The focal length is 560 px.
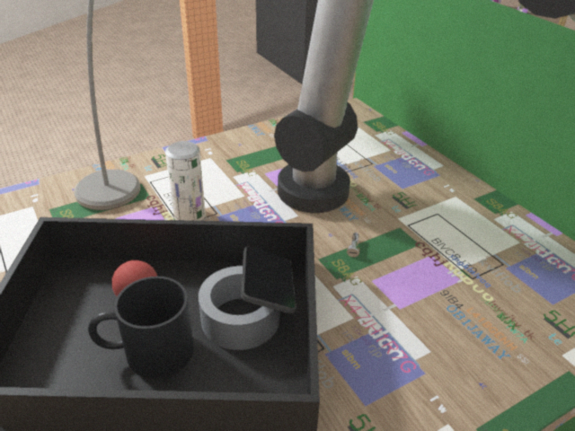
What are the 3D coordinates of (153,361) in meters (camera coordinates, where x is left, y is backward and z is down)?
(0.159, -0.660, 0.173)

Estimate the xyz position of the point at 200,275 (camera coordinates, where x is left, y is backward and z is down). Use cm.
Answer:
(12.9, -82.6, 8.9)

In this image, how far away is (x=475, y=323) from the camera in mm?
764

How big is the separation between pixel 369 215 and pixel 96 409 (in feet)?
1.777

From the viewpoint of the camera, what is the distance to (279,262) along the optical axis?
787 mm

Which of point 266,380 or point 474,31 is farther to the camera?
point 474,31

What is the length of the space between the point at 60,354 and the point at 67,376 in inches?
1.54

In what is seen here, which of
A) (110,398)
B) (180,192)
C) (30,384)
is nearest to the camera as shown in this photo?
(110,398)

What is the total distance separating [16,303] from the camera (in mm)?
731

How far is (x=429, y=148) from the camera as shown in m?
1.140

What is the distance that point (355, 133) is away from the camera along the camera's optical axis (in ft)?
3.098

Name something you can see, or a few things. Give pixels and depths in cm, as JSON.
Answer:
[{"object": "phone", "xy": [268, 280], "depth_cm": 72.5}, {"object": "bolt", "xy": [354, 247], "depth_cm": 85.9}, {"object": "mug", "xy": [155, 342], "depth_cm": 64.1}]

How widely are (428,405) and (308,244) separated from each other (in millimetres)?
257

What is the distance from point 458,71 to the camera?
3.345ft

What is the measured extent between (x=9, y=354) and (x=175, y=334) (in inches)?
9.10

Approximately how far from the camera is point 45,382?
26.49 inches

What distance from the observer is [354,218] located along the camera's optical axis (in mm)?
948

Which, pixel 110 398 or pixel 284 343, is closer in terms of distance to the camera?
pixel 110 398
